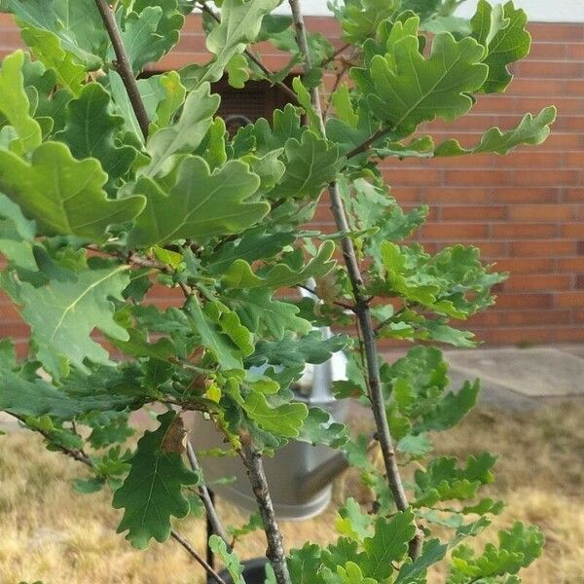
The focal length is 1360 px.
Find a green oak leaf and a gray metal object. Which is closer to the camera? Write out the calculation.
Green oak leaf: at (154, 485), depth ≈ 110.8 cm
Gray metal object: at (291, 460), depth ≈ 211.8 cm
Compare the depths: 110.8 < 211.8
Answer: green oak leaf
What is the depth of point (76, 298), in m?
0.925
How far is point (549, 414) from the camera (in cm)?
270.5
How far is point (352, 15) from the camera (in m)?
1.206
